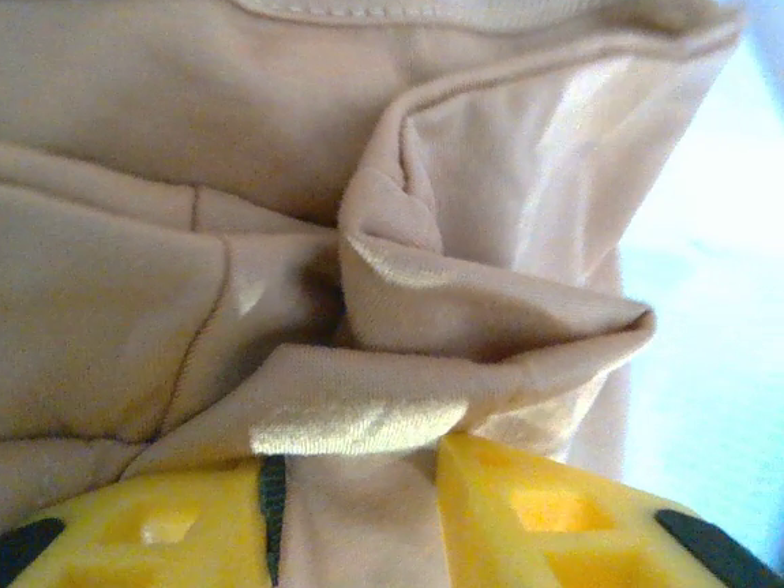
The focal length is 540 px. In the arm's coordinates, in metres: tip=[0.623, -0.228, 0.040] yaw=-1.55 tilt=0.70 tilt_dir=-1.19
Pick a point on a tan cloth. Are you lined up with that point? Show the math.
Tan cloth: at (116, 138)
Going straight down, the gripper lands at: (357, 459)
Error right in the image ≈ -0.031 m
Error up in the image ≈ 0.056 m
Image right, in the arm's axes = (cos(yaw), sin(yaw)) = (cos(-1.55), sin(-1.55)) = (0.021, -1.000)
Image up, in the arm's axes = (-sin(yaw), cos(yaw)) = (1.000, 0.021)
Move = error right × image right + error up × image up = -0.031 × (0.021, -1.000) + 0.056 × (1.000, 0.021) = (0.055, 0.032) m
Target = tip + move = (0.623, -0.228) + (0.055, 0.032) = (0.678, -0.196) m
Length of the move = √(0.055² + 0.032²) = 0.064 m
Lined up (within 0.02 m)? 0.064 ≥ 0.02, so no
